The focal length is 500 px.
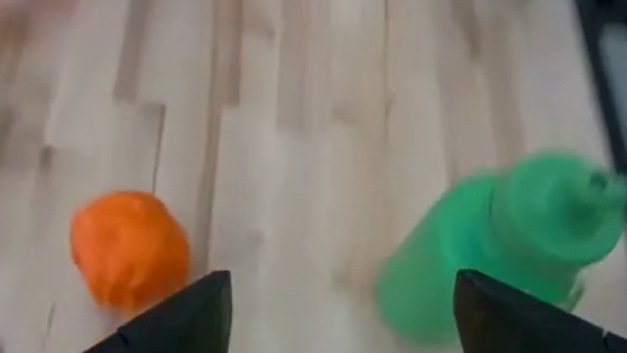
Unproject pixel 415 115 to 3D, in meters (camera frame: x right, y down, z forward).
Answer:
(0.083, -0.049, 0.408)

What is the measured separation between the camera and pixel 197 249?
13.59 inches

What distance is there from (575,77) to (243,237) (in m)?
0.32

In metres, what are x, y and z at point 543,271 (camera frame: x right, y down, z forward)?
(0.088, 0.036, 0.189)

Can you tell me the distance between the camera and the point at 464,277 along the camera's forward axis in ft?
0.34

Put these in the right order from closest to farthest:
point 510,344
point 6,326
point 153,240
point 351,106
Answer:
1. point 510,344
2. point 153,240
3. point 6,326
4. point 351,106

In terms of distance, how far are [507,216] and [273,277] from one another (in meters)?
0.19

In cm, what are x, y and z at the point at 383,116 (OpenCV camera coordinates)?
(5.6, -4.8, 40.4)

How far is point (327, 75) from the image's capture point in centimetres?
41.6

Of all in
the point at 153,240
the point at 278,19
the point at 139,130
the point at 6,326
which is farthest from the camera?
the point at 278,19

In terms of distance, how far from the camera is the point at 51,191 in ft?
1.15

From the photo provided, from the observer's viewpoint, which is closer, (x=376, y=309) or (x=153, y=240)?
(x=153, y=240)

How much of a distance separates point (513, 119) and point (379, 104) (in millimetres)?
113

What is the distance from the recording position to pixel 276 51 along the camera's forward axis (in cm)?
42.1

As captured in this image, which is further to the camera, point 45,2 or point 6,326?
point 45,2

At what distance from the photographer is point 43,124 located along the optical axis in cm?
37.2

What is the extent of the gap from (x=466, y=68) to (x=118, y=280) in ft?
1.07

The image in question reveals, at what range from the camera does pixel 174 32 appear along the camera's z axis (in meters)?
0.42

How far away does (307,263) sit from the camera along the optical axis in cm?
34.9

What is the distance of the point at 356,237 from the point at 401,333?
0.244 ft

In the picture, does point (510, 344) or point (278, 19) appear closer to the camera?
point (510, 344)

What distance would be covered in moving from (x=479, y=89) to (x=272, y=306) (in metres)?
0.25

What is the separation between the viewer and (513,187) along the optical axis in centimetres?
18.9
